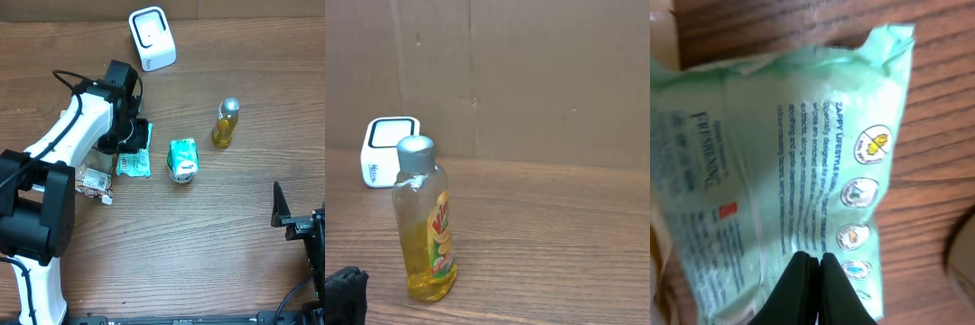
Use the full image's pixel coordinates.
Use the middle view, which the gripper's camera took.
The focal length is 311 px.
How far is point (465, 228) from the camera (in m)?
0.427
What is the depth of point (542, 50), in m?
0.547
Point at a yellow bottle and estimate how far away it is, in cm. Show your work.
Pixel: (425, 225)
Endpoints: (396, 221), (448, 215)
Apparent span = sqrt((448 - 396)^2 + (221 - 215)^2) = 52 px
Actual span: about 4.8 cm
Depth = focal length * actual span / apparent span = 311 * 4.8 / 52 = 28.7 cm
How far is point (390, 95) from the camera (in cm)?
61.5
